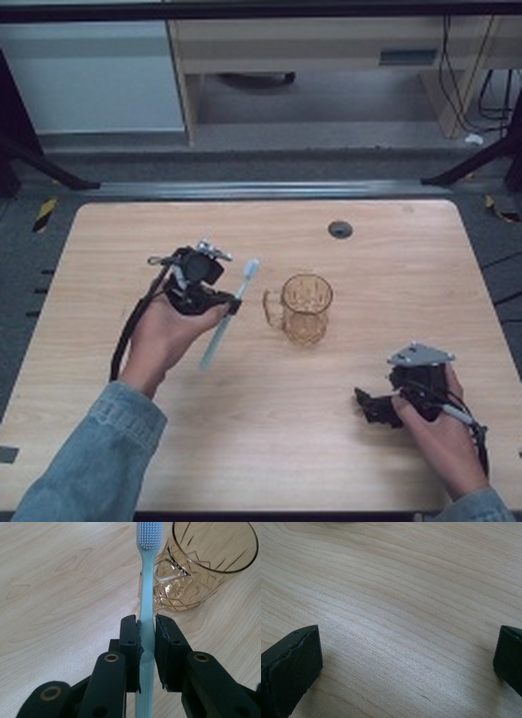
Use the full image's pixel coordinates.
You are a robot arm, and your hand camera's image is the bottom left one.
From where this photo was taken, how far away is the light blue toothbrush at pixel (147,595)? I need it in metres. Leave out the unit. 0.109
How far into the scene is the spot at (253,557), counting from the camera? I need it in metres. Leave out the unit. 0.150
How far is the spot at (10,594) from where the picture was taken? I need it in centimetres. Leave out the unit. 22.0
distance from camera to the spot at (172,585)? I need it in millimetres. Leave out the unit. 179
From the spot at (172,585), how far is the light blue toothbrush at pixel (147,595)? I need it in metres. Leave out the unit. 0.079
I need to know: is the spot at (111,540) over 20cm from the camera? Yes.
